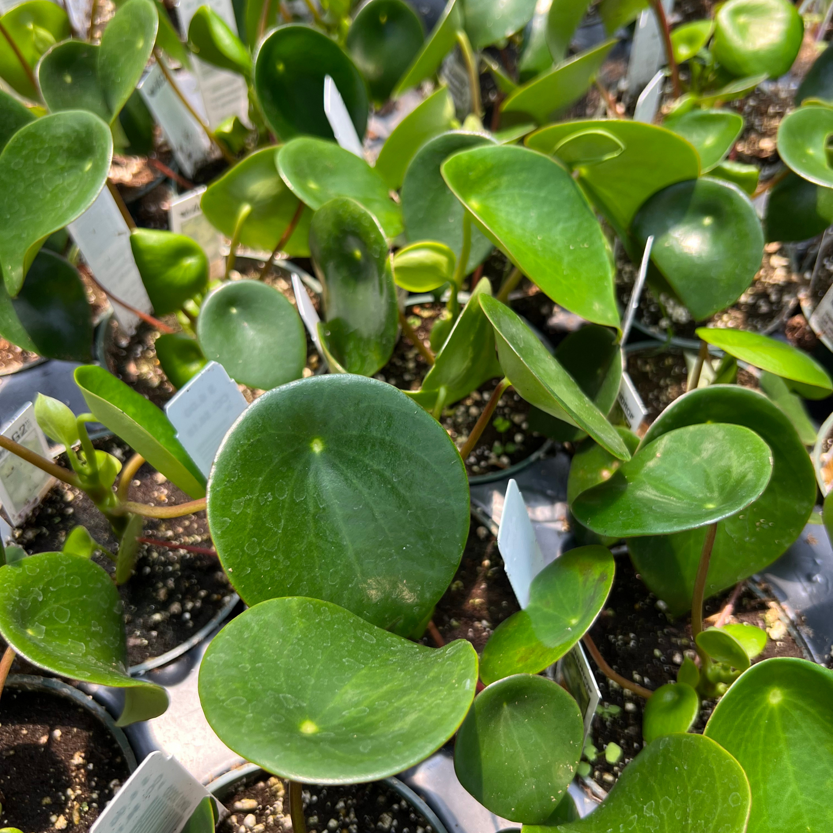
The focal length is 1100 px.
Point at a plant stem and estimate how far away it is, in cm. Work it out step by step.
Location: (484, 418)
Edges: (463, 462), (507, 378)
Size in the image = √((507 − 463)² + (462 − 378)²) = 95 px
True size ≈ 3.2 cm
Distance from the camera = focal length × true size / size in the image = 1100 × 3.2 / 95 = 37.1 cm
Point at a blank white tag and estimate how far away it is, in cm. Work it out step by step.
Location: (112, 256)
Edges: (93, 203), (135, 330)
Size in the image = √((135 − 93)² + (330 − 203)²) = 134 px
True size ≈ 5.3 cm
Distance from the camera = focal length × true size / size in the image = 1100 × 5.3 / 134 = 43.5 cm
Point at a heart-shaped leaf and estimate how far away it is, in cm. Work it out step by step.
Location: (331, 692)
Edges: (199, 679), (466, 707)
Size in the image = √((466 − 199)² + (707 − 679)²) = 268 px
True size ≈ 6.8 cm
Distance from the camera = focal length × true size / size in the image = 1100 × 6.8 / 268 = 27.9 cm
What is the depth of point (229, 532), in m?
0.303
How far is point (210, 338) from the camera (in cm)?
38.2
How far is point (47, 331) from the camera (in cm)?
41.1
